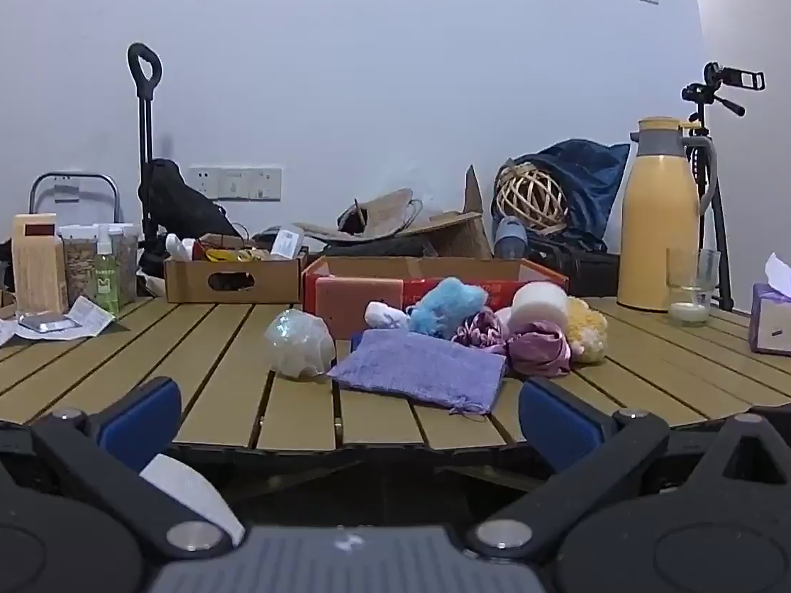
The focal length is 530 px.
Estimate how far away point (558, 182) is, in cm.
123.4
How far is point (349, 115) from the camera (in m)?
1.37
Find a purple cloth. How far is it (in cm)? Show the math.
Position in the image: (426, 368)
Opposite edges: (351, 353), (499, 386)
Apparent size = √((499 - 351)² + (386 - 353)²) = 152 px
Actual size ≈ 12.7 cm
Depth = focal length · actual size / apparent size = 530 · 12.7 / 152 = 44.3 cm
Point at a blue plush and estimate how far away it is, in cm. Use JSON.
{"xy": [438, 314], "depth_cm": 51.5}
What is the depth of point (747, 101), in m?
2.04
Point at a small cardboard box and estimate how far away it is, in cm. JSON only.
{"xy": [190, 281], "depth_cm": 79.1}
